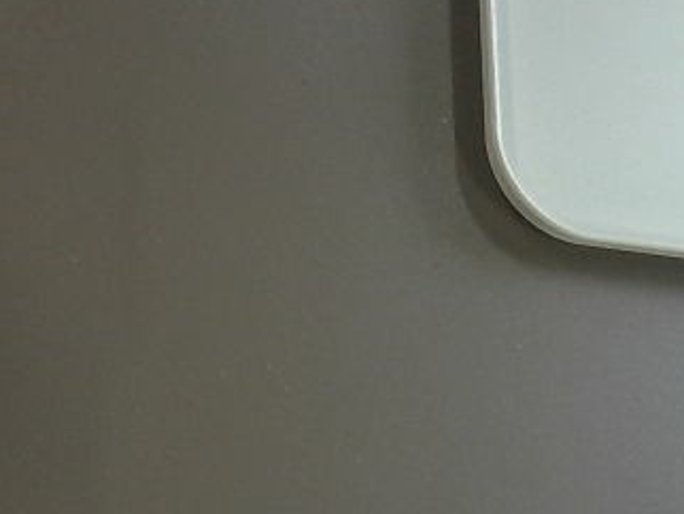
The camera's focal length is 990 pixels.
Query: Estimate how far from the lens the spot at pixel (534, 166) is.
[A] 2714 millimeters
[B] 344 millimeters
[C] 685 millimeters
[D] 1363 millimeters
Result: [B]
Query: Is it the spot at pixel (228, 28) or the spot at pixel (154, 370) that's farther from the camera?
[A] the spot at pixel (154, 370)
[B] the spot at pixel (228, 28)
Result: [B]
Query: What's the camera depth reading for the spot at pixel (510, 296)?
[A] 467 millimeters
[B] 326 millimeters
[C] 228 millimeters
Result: [B]
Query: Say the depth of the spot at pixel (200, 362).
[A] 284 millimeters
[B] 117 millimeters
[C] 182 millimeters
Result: [A]
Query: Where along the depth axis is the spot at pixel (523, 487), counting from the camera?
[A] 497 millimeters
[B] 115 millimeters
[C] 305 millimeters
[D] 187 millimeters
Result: [C]
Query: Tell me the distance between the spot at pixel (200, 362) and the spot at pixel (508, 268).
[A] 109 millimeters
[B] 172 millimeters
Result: [A]
